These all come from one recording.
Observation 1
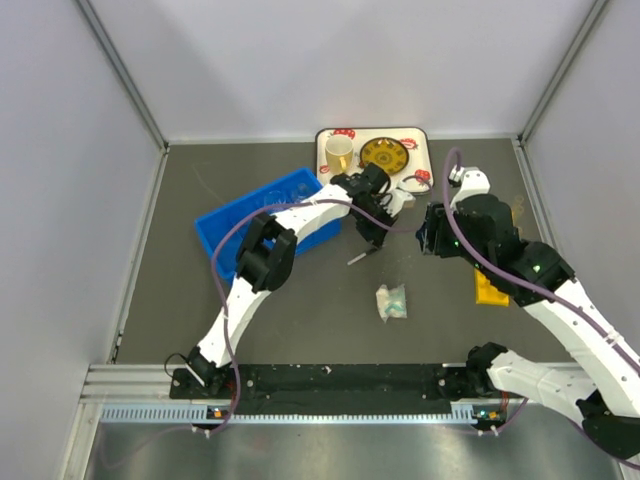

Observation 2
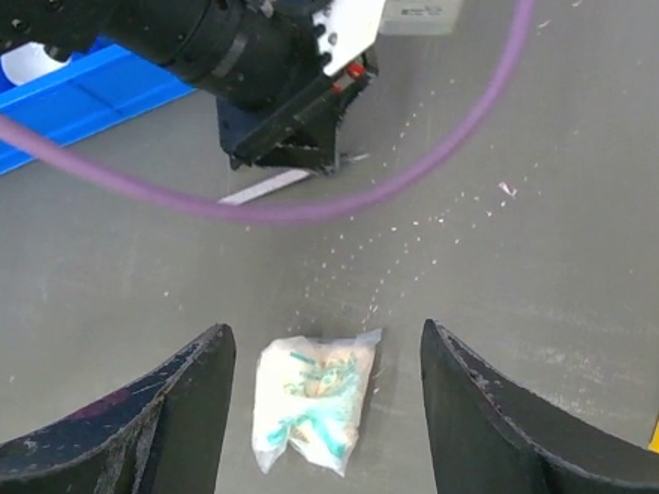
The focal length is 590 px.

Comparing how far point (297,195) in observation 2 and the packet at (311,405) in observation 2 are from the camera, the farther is point (297,195) in observation 2.
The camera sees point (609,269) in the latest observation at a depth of 38.2 cm.
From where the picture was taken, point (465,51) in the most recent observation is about 42.2 cm away.
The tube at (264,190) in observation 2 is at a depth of 43.5 cm.
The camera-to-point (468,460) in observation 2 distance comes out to 9.7 cm.
